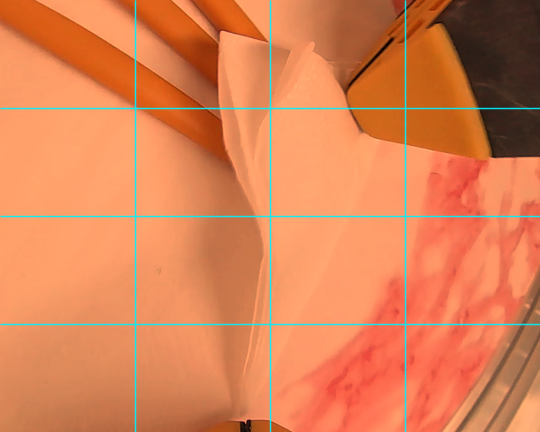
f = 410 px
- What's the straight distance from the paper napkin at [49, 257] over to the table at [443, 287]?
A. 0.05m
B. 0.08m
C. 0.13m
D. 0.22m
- C
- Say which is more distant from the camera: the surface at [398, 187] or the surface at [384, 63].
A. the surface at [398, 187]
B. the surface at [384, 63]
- A
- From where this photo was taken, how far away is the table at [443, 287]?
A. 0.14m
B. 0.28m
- A
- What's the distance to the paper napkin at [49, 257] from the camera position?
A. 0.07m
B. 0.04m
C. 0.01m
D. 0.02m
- A
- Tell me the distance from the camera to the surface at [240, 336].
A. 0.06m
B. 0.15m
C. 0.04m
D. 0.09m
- D
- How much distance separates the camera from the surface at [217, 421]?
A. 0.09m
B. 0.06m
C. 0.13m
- A
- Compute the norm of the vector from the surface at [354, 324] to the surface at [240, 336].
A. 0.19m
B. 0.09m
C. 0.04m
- C
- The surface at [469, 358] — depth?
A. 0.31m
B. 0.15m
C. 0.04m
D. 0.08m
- B
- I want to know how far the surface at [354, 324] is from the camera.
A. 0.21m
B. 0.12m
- B
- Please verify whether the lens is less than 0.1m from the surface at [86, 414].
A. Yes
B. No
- A
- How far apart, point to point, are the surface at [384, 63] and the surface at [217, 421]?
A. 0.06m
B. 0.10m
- B
